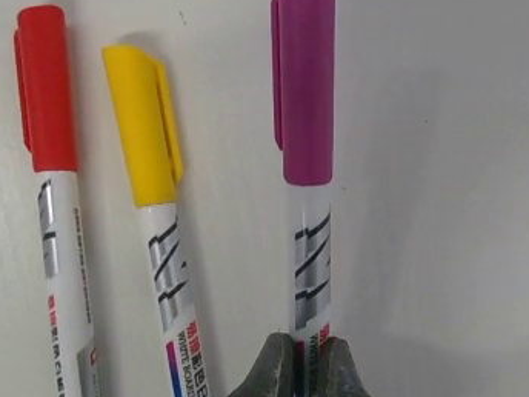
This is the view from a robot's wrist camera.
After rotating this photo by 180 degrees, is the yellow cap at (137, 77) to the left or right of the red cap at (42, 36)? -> left
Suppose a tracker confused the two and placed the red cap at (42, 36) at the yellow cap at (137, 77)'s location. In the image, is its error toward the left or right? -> right
